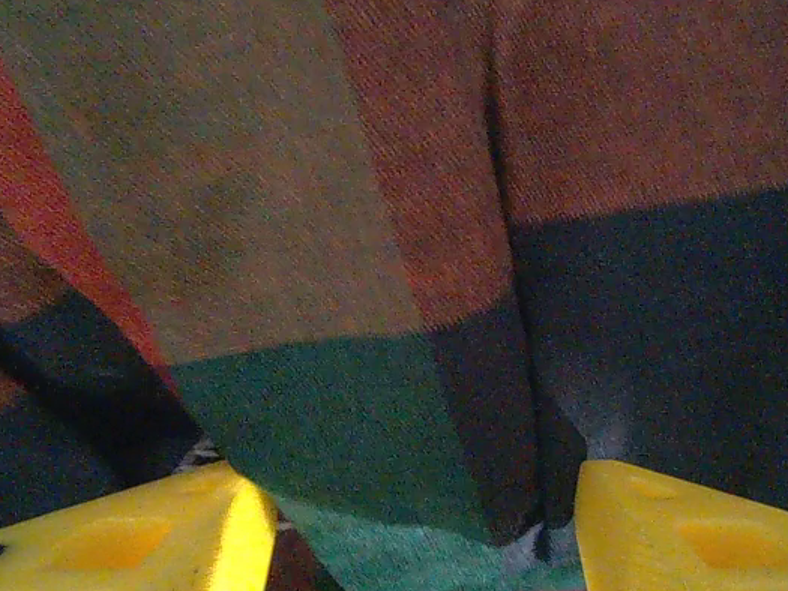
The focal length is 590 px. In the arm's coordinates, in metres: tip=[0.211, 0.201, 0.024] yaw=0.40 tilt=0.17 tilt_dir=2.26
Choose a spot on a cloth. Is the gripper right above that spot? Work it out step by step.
Cloth: pixel (461, 195)
Where the gripper would land: (426, 489)
Offset right in the image ≈ 0.004 m
Offset up in the image ≈ 0.048 m
Image right, in the arm's axes = (cos(yaw), sin(yaw)) = (cos(0.40), sin(0.40)) = (0.921, 0.389)
Image up, in the arm's axes = (-sin(yaw), cos(yaw)) = (-0.389, 0.921)
Move = offset right * image right + offset up * image up = 0.004 * (0.921, 0.389) + 0.048 * (-0.389, 0.921) = (-0.015, 0.046) m
Goal = tip + move = (0.211, 0.201) + (-0.015, 0.046) = (0.196, 0.247) m
Distance to move = sqrt((-0.015)^2 + 0.046^2) = 0.048 m
Lined up (within 0.02 m)? 0.048 >= 0.02, so no
